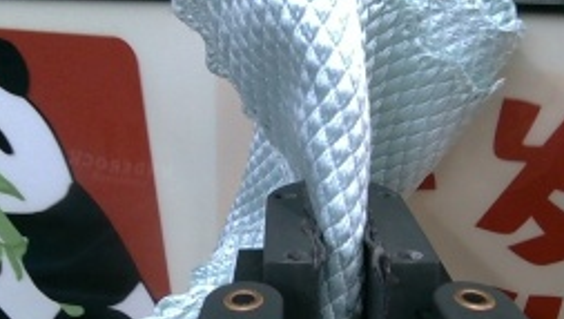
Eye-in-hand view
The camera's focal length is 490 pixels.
Question: Find the distance between the spot at 415,3 and the camera. Use meters.
Answer: ~0.088 metres

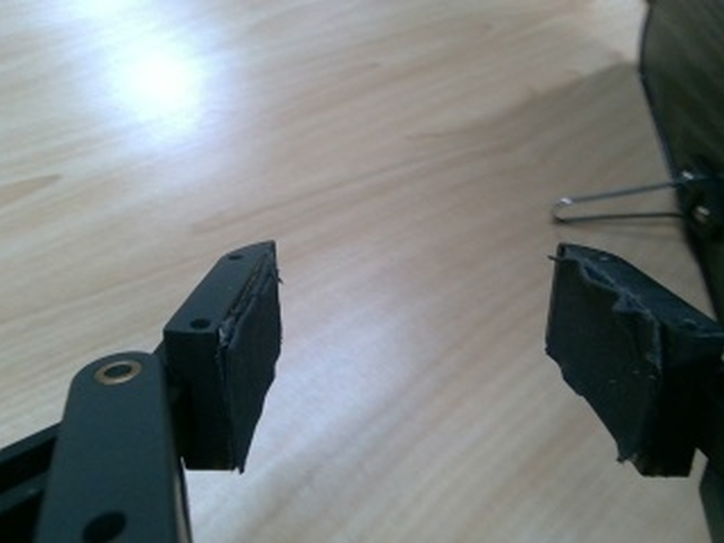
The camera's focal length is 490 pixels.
Question: Find the distance between the spot at 589,139 and the camera. Use meters.
Answer: ~0.274 metres

